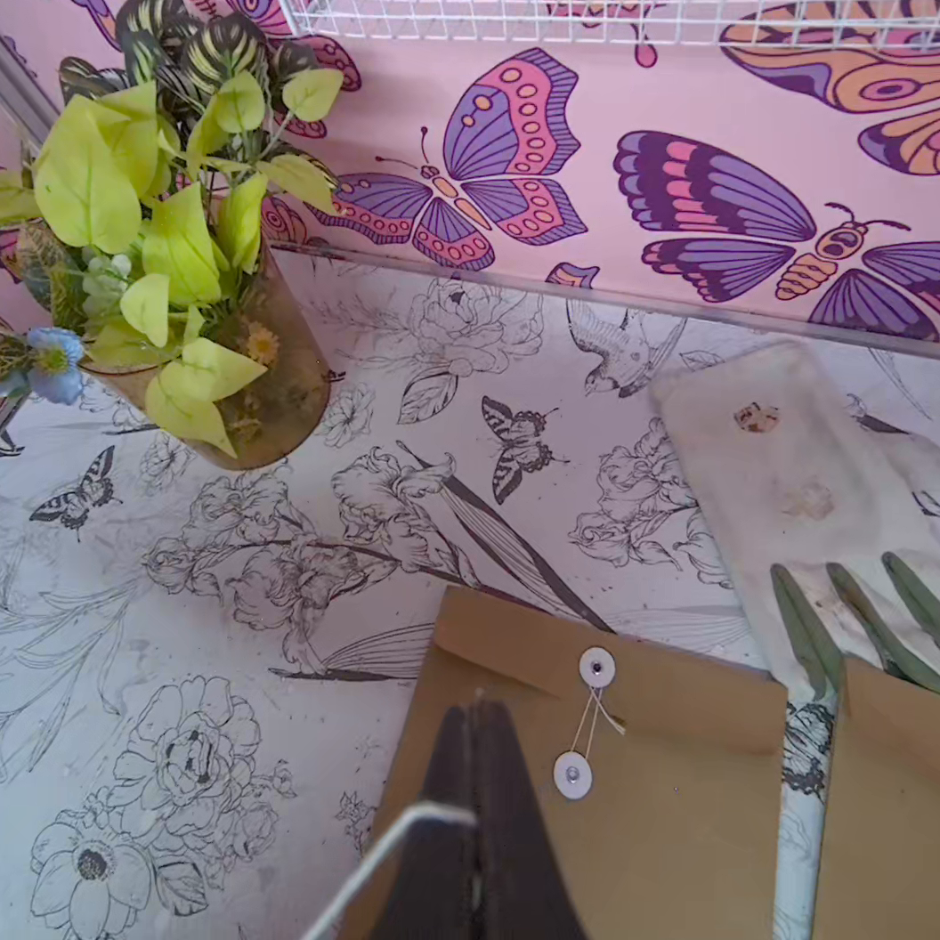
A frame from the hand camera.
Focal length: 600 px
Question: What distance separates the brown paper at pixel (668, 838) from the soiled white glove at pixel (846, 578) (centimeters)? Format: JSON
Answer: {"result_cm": 20.0}

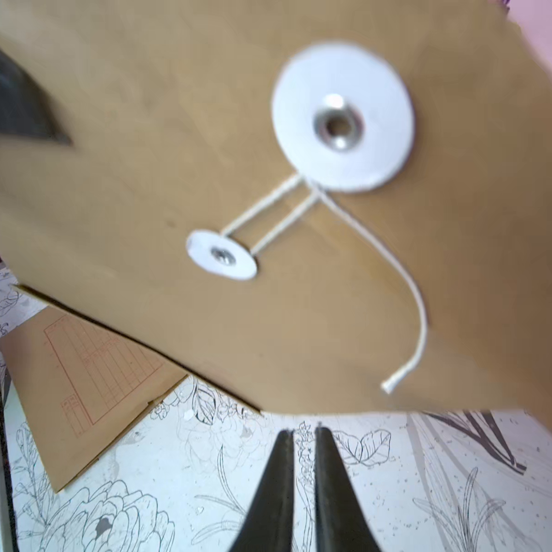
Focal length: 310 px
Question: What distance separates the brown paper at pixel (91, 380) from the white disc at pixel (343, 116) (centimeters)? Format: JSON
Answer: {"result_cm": 45.8}

